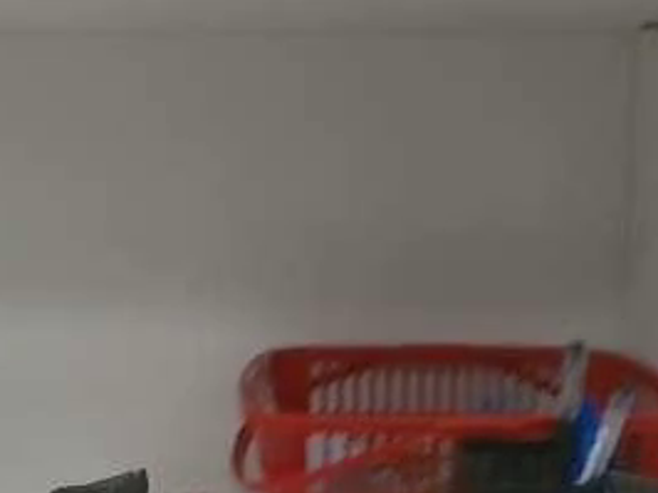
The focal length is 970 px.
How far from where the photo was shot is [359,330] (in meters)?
0.664

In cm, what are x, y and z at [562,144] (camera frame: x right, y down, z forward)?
(15.7, -6.8, 65.0)

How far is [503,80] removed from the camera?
0.646 m

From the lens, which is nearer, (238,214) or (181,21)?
(181,21)

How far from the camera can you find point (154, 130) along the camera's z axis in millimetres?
650

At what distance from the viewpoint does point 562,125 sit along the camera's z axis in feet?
2.128

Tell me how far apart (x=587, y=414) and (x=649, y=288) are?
169mm

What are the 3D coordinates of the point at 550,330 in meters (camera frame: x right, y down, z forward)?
(0.152, 0.058, 0.663)

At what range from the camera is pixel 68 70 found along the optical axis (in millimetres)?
646

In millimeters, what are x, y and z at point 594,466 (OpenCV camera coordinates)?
(125, 104, 452)

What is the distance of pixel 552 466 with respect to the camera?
0.467 meters

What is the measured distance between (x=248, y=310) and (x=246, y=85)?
15.2 cm

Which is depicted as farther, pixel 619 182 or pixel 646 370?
pixel 619 182

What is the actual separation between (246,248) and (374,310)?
97 mm

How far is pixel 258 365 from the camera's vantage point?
60.9cm

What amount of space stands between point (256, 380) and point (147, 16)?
8.87 inches

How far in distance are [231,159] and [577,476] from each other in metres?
0.316

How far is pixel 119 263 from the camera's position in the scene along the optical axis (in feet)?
2.166

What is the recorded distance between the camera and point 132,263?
2.166 ft

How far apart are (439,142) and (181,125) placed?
172mm
